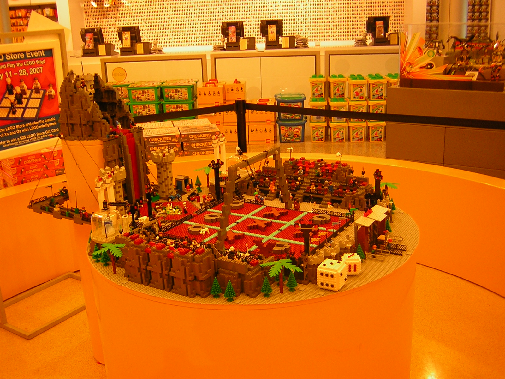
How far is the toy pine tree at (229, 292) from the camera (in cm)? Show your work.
Opposite edges: (229, 280), (229, 301)
True span ≈ 6.2 cm
Apparent span = 301 - 280 = 21 px
Focal length ≈ 580 px
Distance from the camera = focal length · true span / apparent span = 580 · 6.2 / 21 = 171.2 cm
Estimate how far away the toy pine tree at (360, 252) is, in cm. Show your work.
Opposite edges: (358, 243), (364, 259)
True span ≈ 5.4 cm
Apparent span = √((364 - 358)² + (259 - 243)²) = 17 px
Distance from the camera = focal length · true span / apparent span = 580 · 5.4 / 17 = 184.2 cm
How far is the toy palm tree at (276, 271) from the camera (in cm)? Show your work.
Opposite edges: (261, 264), (282, 292)
True span ≈ 10.3 cm
Apparent span = √((282 - 261)² + (292 - 264)²) = 35 px
Distance from the camera = focal length · true span / apparent span = 580 · 10.3 / 35 = 170.7 cm
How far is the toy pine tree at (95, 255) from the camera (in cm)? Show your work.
Opposite edges: (95, 244), (95, 262)
True span ≈ 6.3 cm
Apparent span = 262 - 244 = 18 px
Distance from the camera = focal length · true span / apparent span = 580 · 6.3 / 18 = 203.0 cm
